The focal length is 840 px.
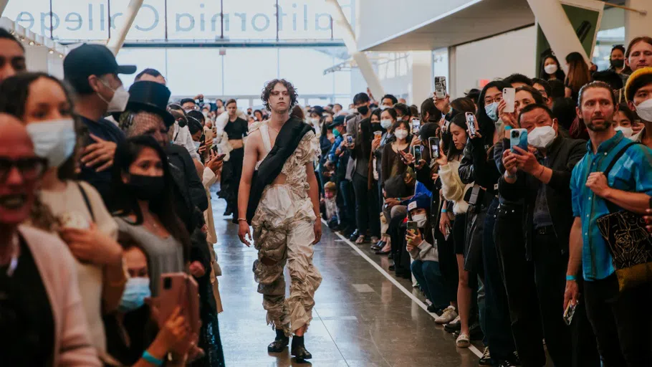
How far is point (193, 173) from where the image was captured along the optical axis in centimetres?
414

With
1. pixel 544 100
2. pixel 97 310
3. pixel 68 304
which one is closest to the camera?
pixel 68 304

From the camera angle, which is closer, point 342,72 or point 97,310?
point 97,310

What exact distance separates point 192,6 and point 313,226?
23531mm

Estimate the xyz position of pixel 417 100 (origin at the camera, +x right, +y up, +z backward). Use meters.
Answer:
(2.35, 2.13, -21.53)

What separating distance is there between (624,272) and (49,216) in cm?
282

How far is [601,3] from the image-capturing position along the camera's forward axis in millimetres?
8812

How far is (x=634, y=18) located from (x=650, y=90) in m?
5.00

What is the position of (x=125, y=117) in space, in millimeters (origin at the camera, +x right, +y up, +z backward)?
(-782, 256, -3262)

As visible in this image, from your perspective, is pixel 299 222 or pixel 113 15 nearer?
pixel 299 222

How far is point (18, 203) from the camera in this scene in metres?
1.68

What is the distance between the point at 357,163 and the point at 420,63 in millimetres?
10827

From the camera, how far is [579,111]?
169 inches

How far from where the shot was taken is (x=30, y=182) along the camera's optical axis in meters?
1.73

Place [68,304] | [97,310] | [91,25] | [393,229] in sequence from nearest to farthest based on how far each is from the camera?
[68,304]
[97,310]
[393,229]
[91,25]

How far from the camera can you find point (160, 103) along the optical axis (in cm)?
374

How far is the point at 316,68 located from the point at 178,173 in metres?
28.4

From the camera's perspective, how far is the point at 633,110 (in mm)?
4922

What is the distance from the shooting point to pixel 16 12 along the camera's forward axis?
2798 cm

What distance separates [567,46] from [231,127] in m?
6.76

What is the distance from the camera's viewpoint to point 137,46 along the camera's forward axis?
28094 millimetres

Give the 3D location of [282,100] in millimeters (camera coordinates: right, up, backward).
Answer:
(-305, 583, -5887)

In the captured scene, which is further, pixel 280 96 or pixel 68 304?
pixel 280 96
